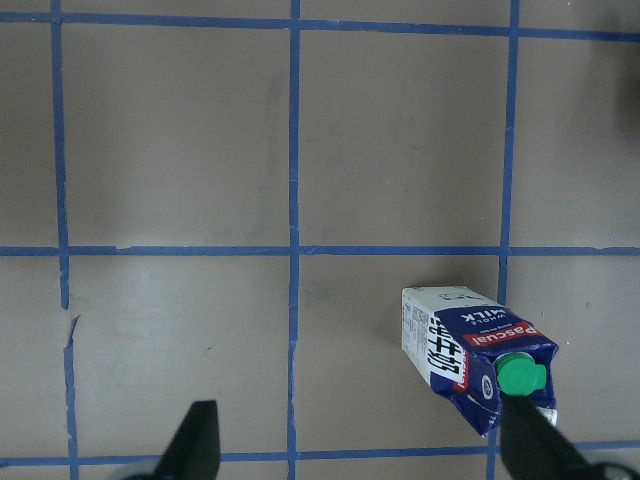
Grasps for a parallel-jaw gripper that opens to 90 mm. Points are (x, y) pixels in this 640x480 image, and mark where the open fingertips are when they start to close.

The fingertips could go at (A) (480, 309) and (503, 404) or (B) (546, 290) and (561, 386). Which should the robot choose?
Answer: A

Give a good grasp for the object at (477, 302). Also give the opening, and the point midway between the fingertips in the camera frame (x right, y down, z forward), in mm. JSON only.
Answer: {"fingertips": [[500, 395], [523, 309]], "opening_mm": 71, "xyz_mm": [149, 89, 365]}

